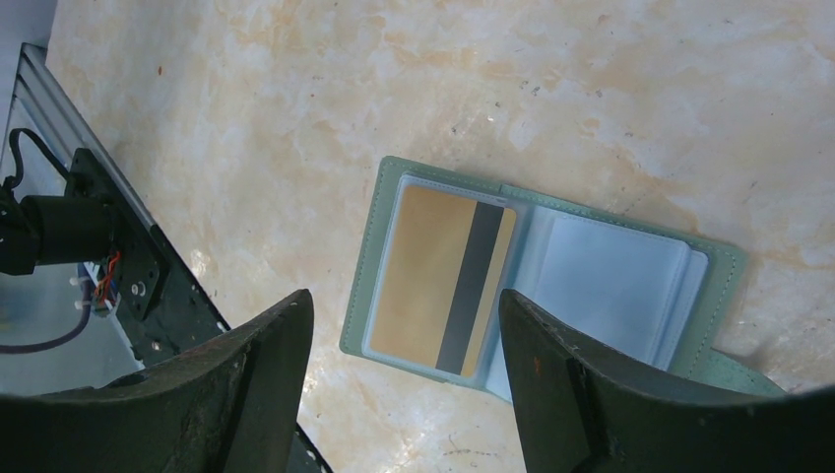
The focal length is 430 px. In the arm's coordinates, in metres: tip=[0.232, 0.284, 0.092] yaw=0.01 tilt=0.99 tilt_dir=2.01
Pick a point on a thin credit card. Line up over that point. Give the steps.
Thin credit card: at (450, 236)
Spot straight below the gripper: (478, 282)
Gap right in the image ~ -0.012 m
Gap up in the image ~ 0.022 m
Image right, in the arm's axes = (cos(yaw), sin(yaw)) = (cos(0.01), sin(0.01)) = (1.000, 0.010)
Image up, in the arm's axes = (-sin(yaw), cos(yaw)) = (-0.010, 1.000)
Move = gap right * image right + gap up * image up = -0.012 * (1.000, 0.010) + 0.022 * (-0.010, 1.000) = (-0.012, 0.022) m
New position = tip + move = (0.232, 0.284) + (-0.012, 0.022) = (0.220, 0.306) m
Distance to move = sqrt((-0.012)**2 + 0.022**2) = 0.025 m
Lined up to begin with (within 0.02 m)? 0.025 >= 0.02, so no
